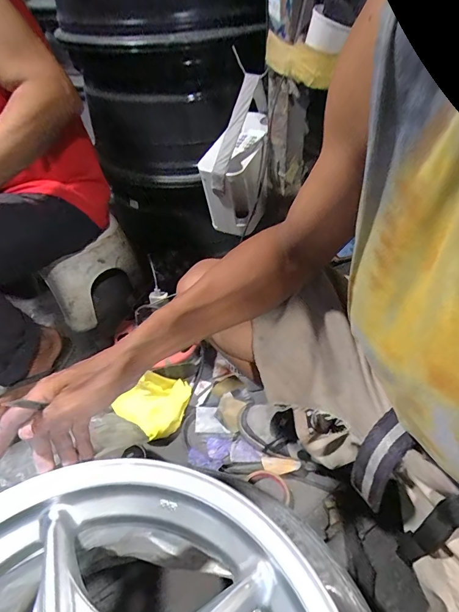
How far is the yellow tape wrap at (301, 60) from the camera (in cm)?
60.4
